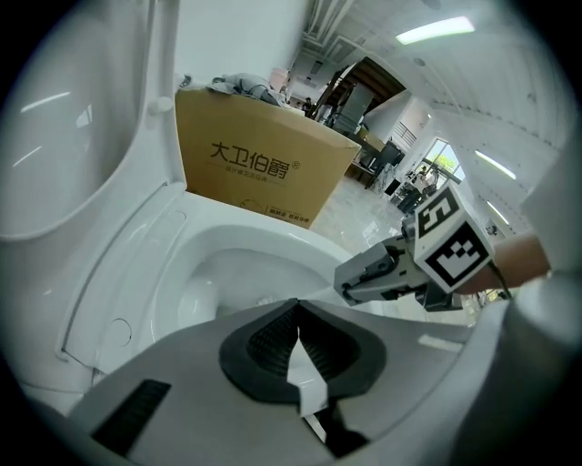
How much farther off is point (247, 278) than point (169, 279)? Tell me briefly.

Point (247, 278) is 203 mm farther back.

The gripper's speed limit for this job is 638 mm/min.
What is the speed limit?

638 mm/min

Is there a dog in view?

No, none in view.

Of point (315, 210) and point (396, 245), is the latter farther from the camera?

Nope.

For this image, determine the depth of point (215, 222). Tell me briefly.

247 mm.

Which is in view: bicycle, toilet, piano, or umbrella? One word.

Toilet

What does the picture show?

A gripper is held over a white toilet with its lid up, with another marker-covered gripper at the right and a large cardboard box behind, in a bright indoor space.

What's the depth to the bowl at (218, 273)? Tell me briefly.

Maybe 322 mm.

